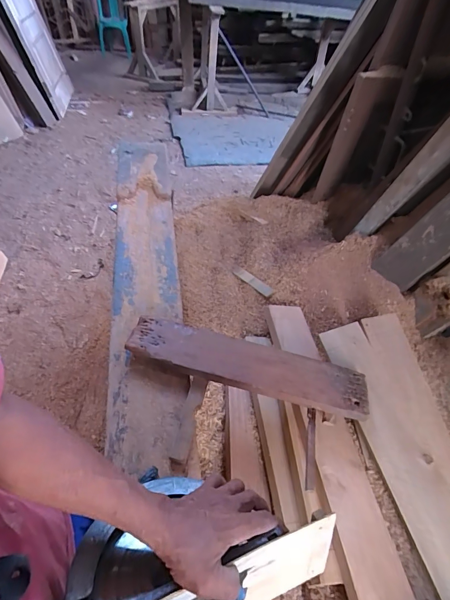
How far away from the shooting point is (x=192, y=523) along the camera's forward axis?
36.9cm

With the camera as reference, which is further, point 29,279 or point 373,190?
point 29,279

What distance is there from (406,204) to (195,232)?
2.472 feet

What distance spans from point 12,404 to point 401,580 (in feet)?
2.26

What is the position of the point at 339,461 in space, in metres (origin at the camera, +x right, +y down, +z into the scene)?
(0.240, 0.340, 0.711)

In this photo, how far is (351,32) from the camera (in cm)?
98.1

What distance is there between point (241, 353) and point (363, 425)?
0.997 feet

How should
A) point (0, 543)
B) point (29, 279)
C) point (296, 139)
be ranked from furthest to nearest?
1. point (29, 279)
2. point (296, 139)
3. point (0, 543)

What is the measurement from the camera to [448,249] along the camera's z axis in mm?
854

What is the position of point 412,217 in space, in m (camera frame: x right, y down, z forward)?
(0.568, -0.249, 1.026)

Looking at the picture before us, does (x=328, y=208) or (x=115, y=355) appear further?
(x=328, y=208)

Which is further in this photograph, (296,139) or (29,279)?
(29,279)

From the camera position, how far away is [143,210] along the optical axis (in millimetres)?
1123

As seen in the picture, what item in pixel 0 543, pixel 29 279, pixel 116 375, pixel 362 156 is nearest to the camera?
pixel 0 543

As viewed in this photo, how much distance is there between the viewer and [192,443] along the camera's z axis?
67.0 centimetres

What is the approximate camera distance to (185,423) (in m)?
0.69

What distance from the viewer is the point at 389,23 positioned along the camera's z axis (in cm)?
86.9

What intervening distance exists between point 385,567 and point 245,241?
1.04 meters

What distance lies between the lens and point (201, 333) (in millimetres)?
793

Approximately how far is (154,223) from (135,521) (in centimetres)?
88.9

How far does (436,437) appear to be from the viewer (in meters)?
0.71

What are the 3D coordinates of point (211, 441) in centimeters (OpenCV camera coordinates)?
(-3.3, 34.8, 83.6)

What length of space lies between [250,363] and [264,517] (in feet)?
1.17
